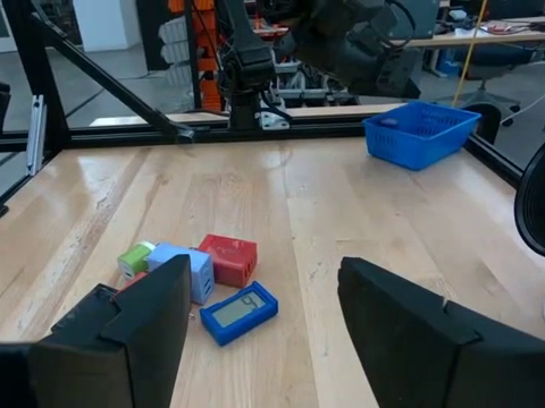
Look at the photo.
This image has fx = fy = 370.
To line the gripper up with the light blue plug block at (201, 278), it needs to move 1.4 in to the left.
The straight-line distance between the gripper tips and the red block at (232, 251) is 10.4 in.
In the pointing direction, the distance still to close between the jaws and the light blue plug block at (201, 278) is 7.6 in.
